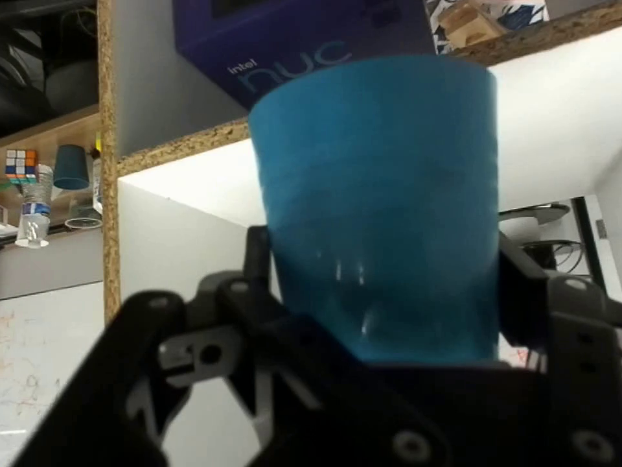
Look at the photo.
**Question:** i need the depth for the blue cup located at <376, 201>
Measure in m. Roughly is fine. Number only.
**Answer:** 0.13

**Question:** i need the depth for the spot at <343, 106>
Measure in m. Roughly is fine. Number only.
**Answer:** 0.13

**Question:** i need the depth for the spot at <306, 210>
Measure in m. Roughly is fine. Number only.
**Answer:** 0.14

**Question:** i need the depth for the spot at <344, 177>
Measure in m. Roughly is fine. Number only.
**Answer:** 0.13

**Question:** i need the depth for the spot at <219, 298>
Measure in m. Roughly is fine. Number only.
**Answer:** 0.12

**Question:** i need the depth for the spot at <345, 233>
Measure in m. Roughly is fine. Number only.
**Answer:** 0.13

